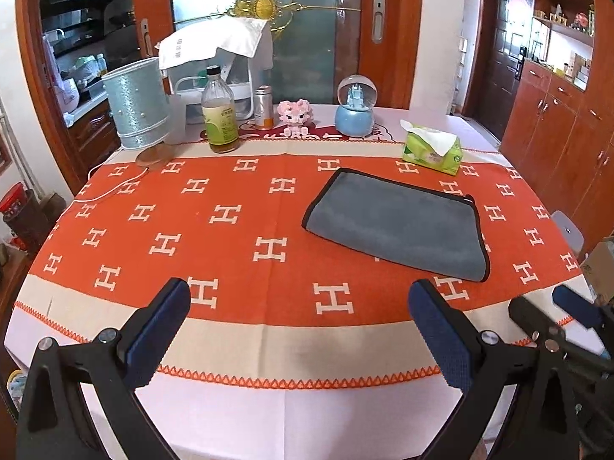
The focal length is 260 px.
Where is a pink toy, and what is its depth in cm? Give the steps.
Pixel: (294, 116)
Edge pixels: (280, 121), (312, 117)
Size in pixels = √((312 − 280)² + (121 − 117)²) = 32 px
Actual size ≈ 8.1 cm
Distance = focal length × actual size / size in pixels = 260 × 8.1 / 32 = 65.8 cm
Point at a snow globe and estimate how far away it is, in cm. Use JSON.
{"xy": [355, 105], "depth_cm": 59.3}
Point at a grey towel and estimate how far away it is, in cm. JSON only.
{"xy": [399, 223], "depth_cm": 39.6}
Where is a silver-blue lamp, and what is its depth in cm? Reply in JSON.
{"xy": [140, 107], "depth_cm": 43.6}
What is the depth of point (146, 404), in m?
0.20
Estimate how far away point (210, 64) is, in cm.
59.8
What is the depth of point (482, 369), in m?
0.05
